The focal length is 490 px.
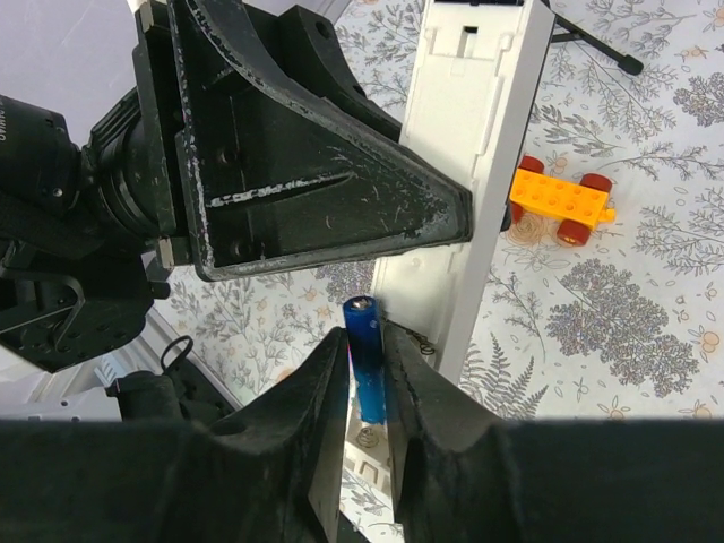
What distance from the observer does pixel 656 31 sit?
18.40 inches

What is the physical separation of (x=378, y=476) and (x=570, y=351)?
0.32m

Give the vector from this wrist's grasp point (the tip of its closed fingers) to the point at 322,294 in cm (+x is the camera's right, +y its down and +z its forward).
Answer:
(-4.5, 0.6, 40.8)

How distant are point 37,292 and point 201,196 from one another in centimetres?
14.7

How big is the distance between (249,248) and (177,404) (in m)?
0.38

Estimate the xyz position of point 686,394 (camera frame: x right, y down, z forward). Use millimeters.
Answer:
(258, 98, 382)

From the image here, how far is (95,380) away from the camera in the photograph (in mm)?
685

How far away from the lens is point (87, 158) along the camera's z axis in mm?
209

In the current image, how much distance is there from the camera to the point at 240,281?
24.24 inches

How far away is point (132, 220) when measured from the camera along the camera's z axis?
0.683 ft

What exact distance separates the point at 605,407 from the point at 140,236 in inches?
14.88

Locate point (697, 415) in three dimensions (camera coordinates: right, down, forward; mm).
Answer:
(263, 113, 375)

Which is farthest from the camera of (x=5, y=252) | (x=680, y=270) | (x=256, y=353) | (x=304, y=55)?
(x=256, y=353)

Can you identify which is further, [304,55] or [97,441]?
[304,55]

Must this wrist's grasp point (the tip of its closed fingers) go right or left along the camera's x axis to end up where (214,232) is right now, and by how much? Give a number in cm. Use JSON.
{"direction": "left", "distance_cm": 4.7}

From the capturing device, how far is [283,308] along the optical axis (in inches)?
22.73

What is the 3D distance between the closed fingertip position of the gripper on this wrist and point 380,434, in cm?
3.6

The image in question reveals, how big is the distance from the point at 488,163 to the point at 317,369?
0.07 m

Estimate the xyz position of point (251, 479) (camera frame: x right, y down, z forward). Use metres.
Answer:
(-0.010, 0.019, 0.045)

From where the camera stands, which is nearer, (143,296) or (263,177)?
(263,177)

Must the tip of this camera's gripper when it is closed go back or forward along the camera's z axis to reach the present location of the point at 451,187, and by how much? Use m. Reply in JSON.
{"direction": "back", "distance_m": 0.027}

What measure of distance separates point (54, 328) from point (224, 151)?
0.16 meters

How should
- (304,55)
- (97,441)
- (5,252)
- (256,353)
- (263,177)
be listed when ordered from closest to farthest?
(97,441) → (263,177) → (304,55) → (5,252) → (256,353)

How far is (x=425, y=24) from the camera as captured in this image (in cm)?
12.7

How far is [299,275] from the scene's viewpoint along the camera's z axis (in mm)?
579

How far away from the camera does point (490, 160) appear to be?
12.2cm

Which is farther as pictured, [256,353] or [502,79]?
[256,353]
